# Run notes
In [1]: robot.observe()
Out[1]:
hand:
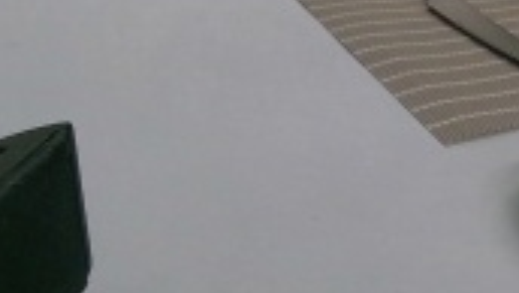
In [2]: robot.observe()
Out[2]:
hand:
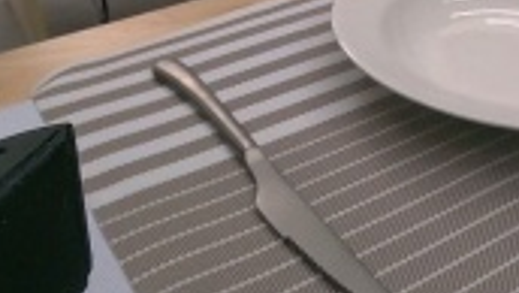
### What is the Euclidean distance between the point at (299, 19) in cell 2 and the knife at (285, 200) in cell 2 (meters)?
distance from the point at (299, 19) in cell 2 to the knife at (285, 200) in cell 2 is roughly 0.178 metres

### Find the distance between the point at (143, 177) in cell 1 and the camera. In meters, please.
The depth of the point at (143, 177) in cell 1 is 0.230 metres.

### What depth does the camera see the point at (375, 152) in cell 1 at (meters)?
The distance between the lens and the point at (375, 152) in cell 1 is 0.243 metres.

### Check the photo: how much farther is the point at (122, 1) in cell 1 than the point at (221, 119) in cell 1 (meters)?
The range offset of the point at (122, 1) in cell 1 beyond the point at (221, 119) in cell 1 is 0.085 metres.

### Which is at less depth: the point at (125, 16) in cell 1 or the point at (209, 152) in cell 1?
Comparing the point at (125, 16) in cell 1 and the point at (209, 152) in cell 1, the smaller distance from the camera belongs to the point at (209, 152) in cell 1.

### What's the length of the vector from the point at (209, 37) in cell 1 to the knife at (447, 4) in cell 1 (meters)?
A string stretched from the point at (209, 37) in cell 1 to the knife at (447, 4) in cell 1 would measure 0.136 metres.

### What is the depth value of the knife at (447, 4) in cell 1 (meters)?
The estimated depth of the knife at (447, 4) in cell 1 from the camera is 0.354 metres.

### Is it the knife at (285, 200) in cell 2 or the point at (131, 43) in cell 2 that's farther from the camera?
Looking at the knife at (285, 200) in cell 2 and the point at (131, 43) in cell 2, the one further back is the point at (131, 43) in cell 2.

